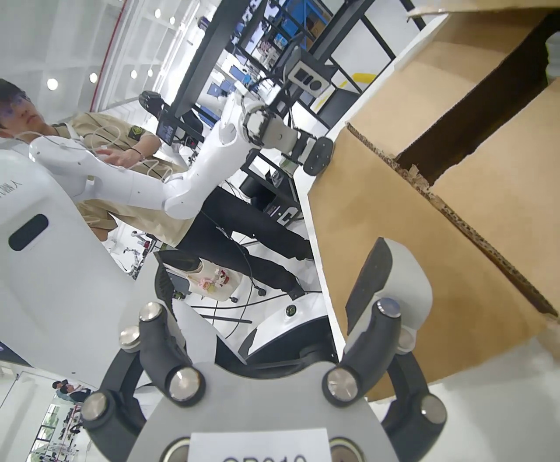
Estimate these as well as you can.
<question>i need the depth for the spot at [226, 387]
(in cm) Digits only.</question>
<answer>5.6</answer>
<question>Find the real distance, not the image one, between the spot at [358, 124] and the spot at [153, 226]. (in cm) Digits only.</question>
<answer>82.6</answer>
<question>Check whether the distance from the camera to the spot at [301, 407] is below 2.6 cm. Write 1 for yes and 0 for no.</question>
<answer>0</answer>
